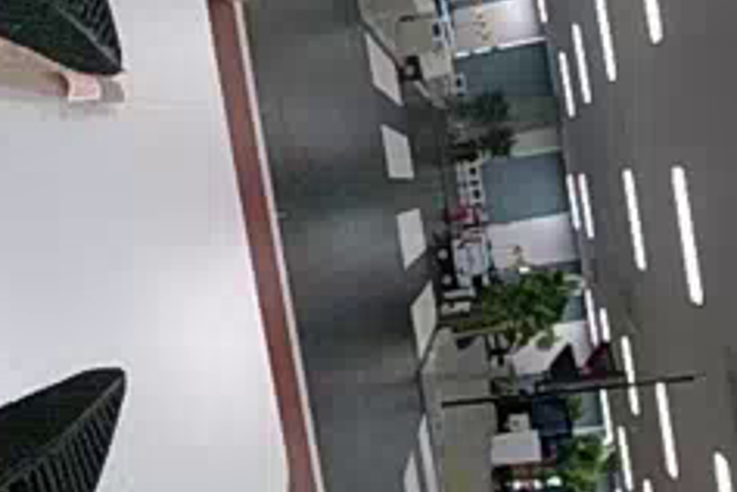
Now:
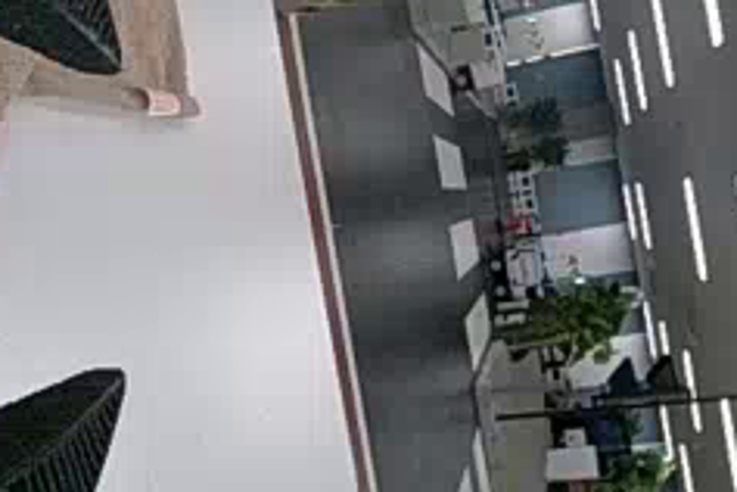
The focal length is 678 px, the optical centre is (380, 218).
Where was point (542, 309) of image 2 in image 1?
[488, 298]
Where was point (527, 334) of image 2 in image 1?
[472, 322]
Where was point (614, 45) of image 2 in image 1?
[559, 38]
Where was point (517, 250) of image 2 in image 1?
[464, 239]
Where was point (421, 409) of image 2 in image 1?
[367, 397]
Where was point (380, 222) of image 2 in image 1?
[329, 210]
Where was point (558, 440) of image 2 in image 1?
[502, 425]
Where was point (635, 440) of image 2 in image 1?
[577, 424]
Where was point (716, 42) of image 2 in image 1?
[655, 38]
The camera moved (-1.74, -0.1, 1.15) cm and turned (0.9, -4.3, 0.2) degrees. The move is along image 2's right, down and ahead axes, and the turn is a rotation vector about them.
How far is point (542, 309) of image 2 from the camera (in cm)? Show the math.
Match in image 1: (488, 298)
Lens distortion: small
Corrected for the turn = (488, 298) rotated by (-0.9, 4.3, -0.2) degrees = (541, 310)
Shift in x = 541 - 542 = -1 px, too small to triangulate
Estimated depth ≈ 921.1 cm
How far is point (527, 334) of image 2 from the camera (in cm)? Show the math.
Match in image 1: (472, 322)
Lens distortion: small
Corrected for the turn = (472, 322) rotated by (-0.9, 4.3, -0.2) degrees = (525, 334)
Shift in x = 525 - 527 = -2 px, too small to triangulate
Estimated depth ≈ 881.6 cm
